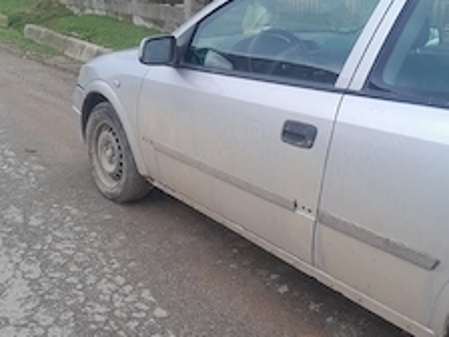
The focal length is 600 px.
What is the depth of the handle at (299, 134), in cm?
206.5
